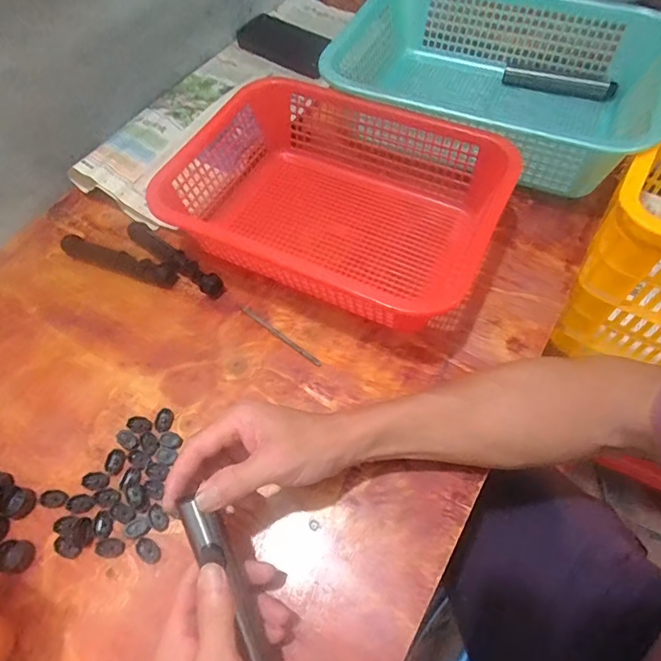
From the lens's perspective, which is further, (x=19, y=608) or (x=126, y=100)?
(x=126, y=100)

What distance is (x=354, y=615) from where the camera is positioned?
13.93 inches

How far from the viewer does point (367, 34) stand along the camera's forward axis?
689 mm

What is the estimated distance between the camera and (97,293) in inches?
20.39

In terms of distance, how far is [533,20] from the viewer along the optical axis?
0.633m

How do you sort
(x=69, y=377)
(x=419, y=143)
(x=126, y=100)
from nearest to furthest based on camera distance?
(x=69, y=377), (x=419, y=143), (x=126, y=100)

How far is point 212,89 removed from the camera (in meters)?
0.647

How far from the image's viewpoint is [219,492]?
31.5cm

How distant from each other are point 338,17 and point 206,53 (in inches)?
9.63

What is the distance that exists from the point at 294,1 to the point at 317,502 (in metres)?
0.805

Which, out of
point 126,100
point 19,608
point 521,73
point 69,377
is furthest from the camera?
point 521,73

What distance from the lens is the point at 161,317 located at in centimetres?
49.8

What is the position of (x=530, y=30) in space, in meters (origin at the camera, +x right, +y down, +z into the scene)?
(0.279, -0.420, 0.643)

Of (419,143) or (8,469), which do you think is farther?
(419,143)

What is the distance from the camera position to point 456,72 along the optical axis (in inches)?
27.74

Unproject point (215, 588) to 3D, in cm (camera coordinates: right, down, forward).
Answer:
(-7.5, 16.8, 30.0)

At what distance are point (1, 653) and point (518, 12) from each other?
0.891 metres

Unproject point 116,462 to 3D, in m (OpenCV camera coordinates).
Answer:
(-0.195, 0.120, 0.418)

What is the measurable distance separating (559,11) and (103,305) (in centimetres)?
69.2

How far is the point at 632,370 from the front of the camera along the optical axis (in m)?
0.359

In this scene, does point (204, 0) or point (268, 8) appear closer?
point (204, 0)

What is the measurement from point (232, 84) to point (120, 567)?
0.617 m

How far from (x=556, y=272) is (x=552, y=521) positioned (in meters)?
0.271
